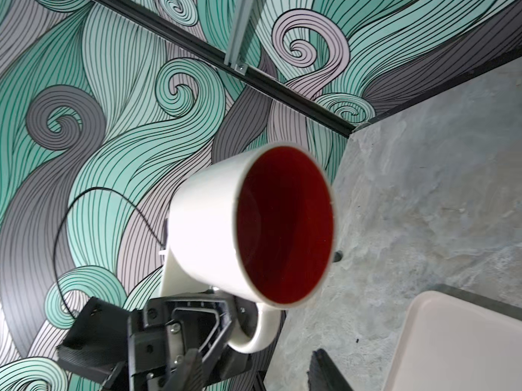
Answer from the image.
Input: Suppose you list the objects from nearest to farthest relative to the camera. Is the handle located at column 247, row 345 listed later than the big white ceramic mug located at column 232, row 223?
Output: Yes
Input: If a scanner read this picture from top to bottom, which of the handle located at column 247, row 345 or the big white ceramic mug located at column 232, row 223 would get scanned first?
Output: The big white ceramic mug
